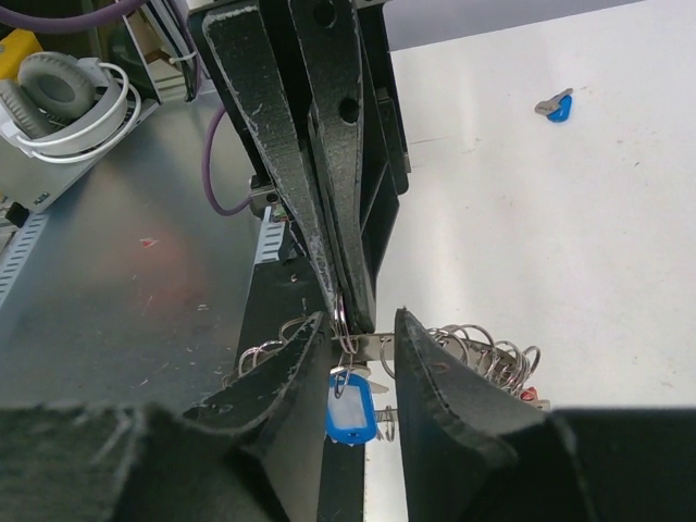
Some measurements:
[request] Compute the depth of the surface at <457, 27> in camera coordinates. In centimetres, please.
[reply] Approx. 68.9 cm.
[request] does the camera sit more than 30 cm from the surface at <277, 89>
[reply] No.
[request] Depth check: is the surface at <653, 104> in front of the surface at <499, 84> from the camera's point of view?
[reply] Yes.
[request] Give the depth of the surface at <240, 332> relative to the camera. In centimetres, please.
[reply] Approx. 46.1 cm.
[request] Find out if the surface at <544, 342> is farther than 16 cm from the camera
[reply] Yes.
